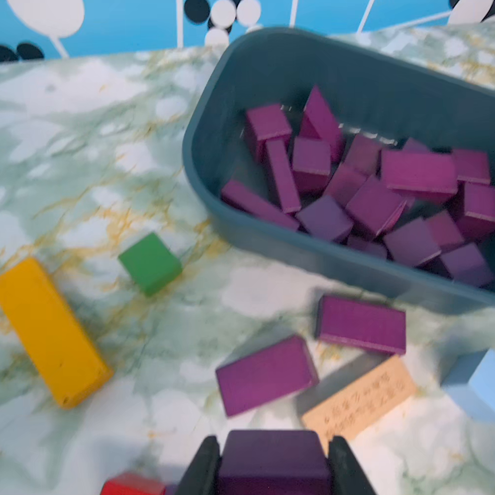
true width of the green cube (millimeters): 30
range the green cube near (148, 262) to the yellow bar near (48, 331) (millimeters): 69
the yellow bar estimated length (millimeters): 91
the yellow bar camera distance (millimeters): 199
